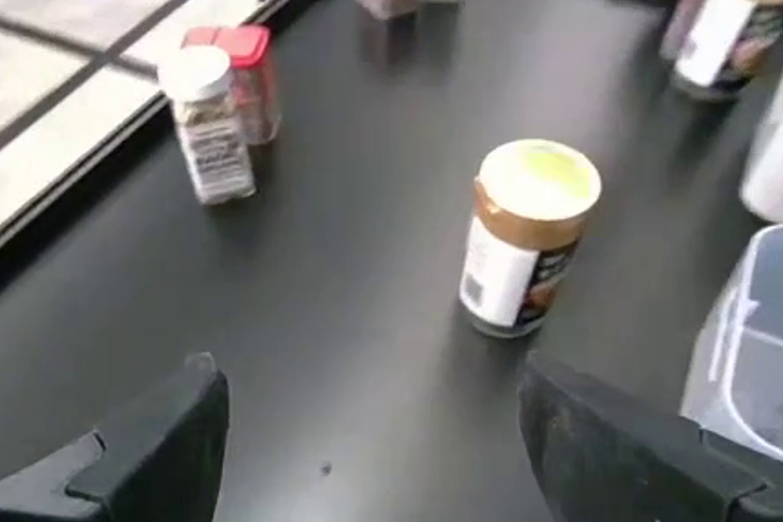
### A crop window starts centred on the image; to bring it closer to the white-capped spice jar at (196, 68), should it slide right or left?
left

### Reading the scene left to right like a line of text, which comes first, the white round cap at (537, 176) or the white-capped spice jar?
the white-capped spice jar

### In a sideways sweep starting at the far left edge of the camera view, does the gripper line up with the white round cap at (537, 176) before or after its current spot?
after

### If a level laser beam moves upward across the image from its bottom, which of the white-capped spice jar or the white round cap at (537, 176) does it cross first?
the white round cap

